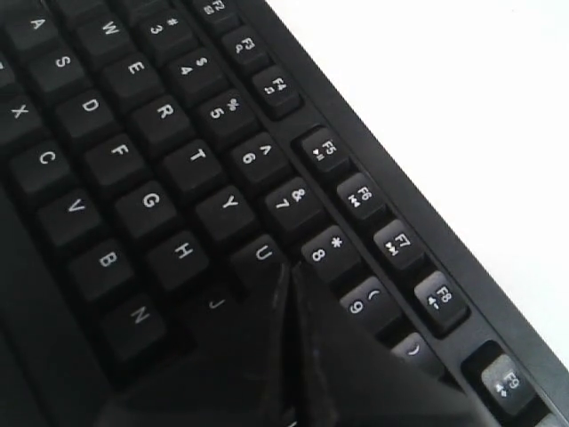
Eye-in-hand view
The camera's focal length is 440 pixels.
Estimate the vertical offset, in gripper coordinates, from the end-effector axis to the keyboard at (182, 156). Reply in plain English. It's 3.7 cm up in the gripper's frame.
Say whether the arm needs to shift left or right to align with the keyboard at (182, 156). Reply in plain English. My answer: left.
